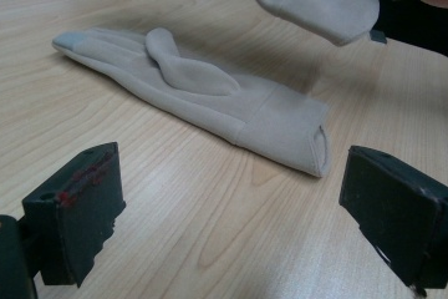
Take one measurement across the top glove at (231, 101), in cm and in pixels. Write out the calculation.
True size ~ 22.6 cm
Edges: (82, 31), (327, 147)
Size in the image = sqrt((327 - 82)**2 + (147 - 31)**2) = 271 px
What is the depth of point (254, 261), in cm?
12.7
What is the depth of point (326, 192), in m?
0.163
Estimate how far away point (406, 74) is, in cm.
30.3
